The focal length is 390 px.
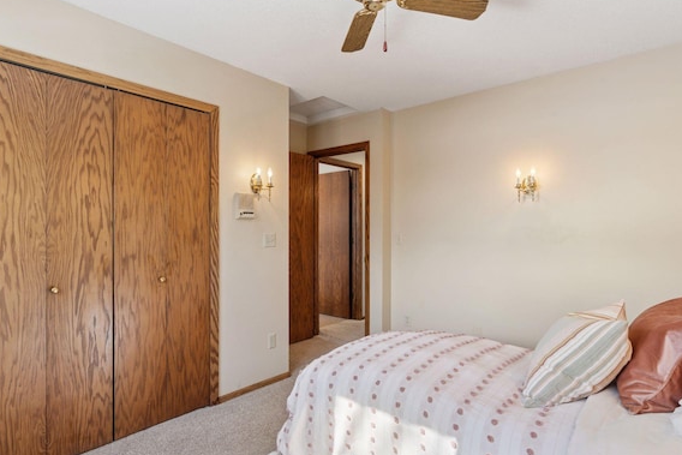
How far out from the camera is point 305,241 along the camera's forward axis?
472cm

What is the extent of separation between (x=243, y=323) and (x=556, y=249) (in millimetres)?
2638

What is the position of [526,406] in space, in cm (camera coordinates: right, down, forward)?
(70, 67, 142)

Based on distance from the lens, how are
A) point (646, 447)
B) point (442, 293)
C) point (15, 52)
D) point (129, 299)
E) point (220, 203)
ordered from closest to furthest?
point (646, 447)
point (15, 52)
point (129, 299)
point (220, 203)
point (442, 293)

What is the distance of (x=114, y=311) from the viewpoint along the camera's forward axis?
7.87 ft

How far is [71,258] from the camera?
223 centimetres

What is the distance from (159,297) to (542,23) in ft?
9.96

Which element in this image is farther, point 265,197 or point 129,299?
point 265,197

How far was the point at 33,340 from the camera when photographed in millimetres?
2086

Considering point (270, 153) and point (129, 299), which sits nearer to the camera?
point (129, 299)

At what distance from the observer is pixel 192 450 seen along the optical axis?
225 cm

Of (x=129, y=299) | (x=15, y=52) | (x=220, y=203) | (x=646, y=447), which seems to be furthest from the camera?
(x=220, y=203)

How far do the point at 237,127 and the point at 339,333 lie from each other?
2.89 metres

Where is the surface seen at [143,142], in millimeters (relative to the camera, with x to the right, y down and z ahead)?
(-1275, -549, 2544)

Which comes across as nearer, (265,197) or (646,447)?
(646,447)

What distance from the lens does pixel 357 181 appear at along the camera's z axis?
5713 millimetres

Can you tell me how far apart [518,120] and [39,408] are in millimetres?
3935

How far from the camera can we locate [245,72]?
3.15m

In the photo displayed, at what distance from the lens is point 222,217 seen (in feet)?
9.74

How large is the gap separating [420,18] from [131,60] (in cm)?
182

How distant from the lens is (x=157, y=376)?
2.59m

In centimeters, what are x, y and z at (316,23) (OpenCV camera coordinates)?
(-15, -126, 243)

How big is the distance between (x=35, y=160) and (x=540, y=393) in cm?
268
